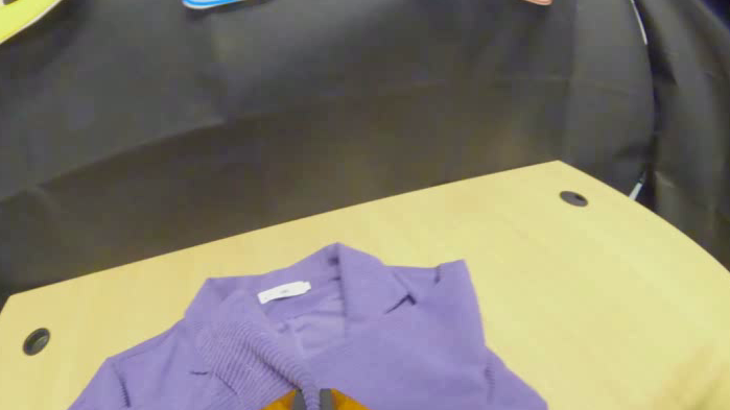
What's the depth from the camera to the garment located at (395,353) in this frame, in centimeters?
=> around 24.4 centimetres
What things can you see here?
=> A purple jacket with a white label, a light wooden table with dark round grommets, a dark curtain, orange gripper tips, and partial colourful objects at the top edge.
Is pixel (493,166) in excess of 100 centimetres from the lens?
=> no
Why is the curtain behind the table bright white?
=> It isn't white; it's black.
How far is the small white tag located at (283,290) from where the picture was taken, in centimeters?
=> around 33.2 centimetres
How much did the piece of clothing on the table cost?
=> The photo can't tell me its price.
